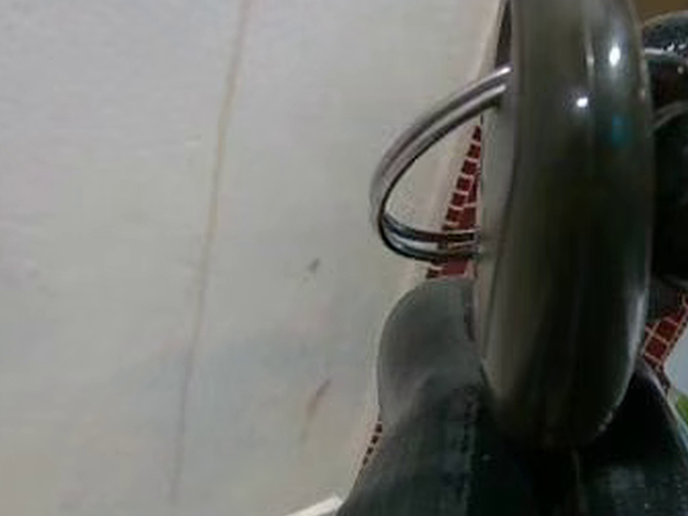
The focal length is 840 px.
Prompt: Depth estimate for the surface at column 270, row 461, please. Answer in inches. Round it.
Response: 40 in.

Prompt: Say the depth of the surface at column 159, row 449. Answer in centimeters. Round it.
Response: 89 cm.

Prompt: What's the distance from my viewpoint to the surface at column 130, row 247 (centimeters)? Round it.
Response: 75 cm.

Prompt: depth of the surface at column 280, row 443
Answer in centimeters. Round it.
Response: 102 cm.

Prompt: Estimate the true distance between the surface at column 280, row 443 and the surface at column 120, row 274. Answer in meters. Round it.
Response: 0.36 m.

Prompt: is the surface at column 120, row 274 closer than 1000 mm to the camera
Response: Yes.

